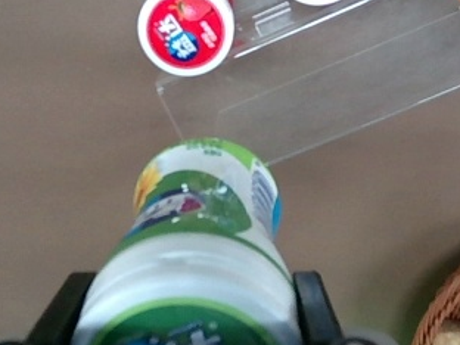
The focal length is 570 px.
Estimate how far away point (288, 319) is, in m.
0.123
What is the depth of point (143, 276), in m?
0.123
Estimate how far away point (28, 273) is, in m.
0.582
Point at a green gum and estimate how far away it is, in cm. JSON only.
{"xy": [189, 326], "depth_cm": 12.0}
